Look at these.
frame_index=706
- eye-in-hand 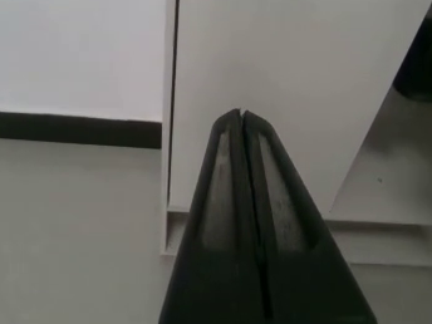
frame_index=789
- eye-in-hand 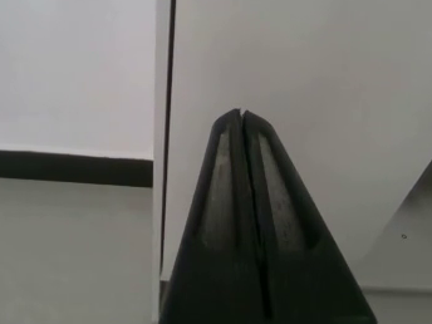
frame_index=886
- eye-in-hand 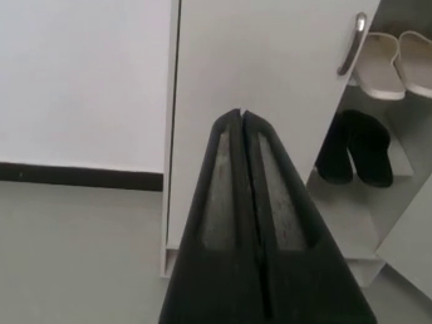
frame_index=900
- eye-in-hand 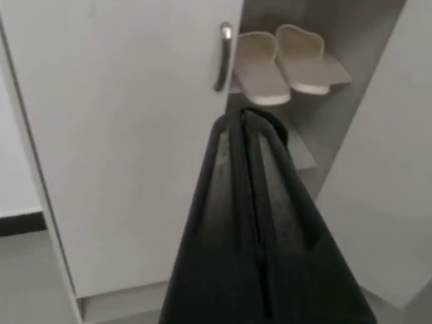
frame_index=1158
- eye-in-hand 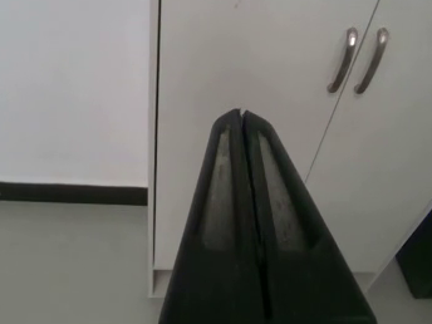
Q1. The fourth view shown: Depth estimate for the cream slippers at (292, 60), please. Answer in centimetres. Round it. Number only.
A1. 63

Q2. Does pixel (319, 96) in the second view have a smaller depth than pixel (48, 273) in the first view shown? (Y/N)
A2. Y

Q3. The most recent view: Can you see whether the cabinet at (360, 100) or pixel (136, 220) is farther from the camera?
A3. pixel (136, 220)

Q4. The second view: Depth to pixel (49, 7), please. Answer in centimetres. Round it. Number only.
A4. 52

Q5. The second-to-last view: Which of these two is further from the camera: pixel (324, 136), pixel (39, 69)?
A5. pixel (324, 136)

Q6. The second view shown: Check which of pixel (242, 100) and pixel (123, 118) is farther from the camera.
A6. pixel (123, 118)

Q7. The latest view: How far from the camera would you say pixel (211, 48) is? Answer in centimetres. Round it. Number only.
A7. 45

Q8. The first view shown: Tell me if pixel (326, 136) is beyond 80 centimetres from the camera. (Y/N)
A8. N

